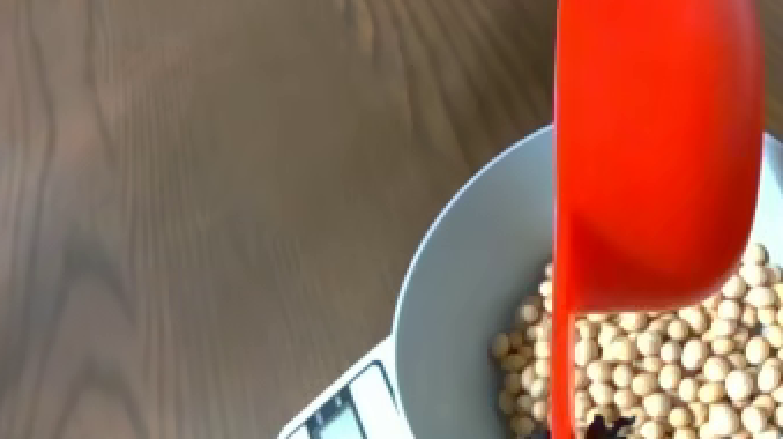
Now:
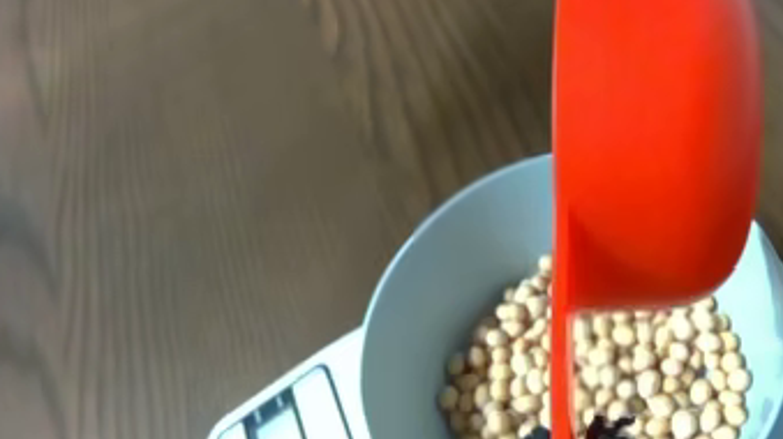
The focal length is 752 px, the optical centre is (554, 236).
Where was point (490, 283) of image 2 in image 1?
[529, 258]
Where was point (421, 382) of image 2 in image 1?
[464, 367]
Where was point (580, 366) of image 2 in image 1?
[626, 334]
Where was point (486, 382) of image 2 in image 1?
[531, 361]
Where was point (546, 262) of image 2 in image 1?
hidden
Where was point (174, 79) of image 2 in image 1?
[224, 101]
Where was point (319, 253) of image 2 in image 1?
[370, 251]
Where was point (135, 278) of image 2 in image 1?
[201, 295]
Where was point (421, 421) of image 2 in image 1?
[467, 408]
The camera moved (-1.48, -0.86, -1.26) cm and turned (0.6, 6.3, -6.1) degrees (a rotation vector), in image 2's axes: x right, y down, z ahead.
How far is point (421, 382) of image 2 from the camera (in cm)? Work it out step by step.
In image 1: (464, 367)
Lens distortion: small
Corrected for the turn = (464, 367) rotated by (-0.6, -6.3, 6.1) degrees = (364, 363)
Disparity in x = 364 - 421 = -57 px
Pixels from centre = 364 - 554 = -190 px
Depth = (focal length · move right - pixels from centre · move ahead) / disparity = (752 · (-1.48) - (-190) · (-1.26)) / (-57) = (-1112.96 - 239.4) / (-57) = -1352.36 / (-57) = 23.7 cm
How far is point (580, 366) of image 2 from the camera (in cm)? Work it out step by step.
In image 1: (626, 334)
Lens distortion: small
Corrected for the turn = (626, 334) rotated by (-0.6, -6.3, 6.1) degrees = (532, 344)
Disparity in x = 532 - 580 = -48 px
Pixels from centre = 532 - 554 = -22 px
Depth = (focal length · move right - pixels from centre · move ahead) / disparity = (752 · (-1.48) - (-22) · (-1.26)) / (-48) = (-1112.96 - 27.72) / (-48) = -1140.68 / (-48) = 23.8 cm
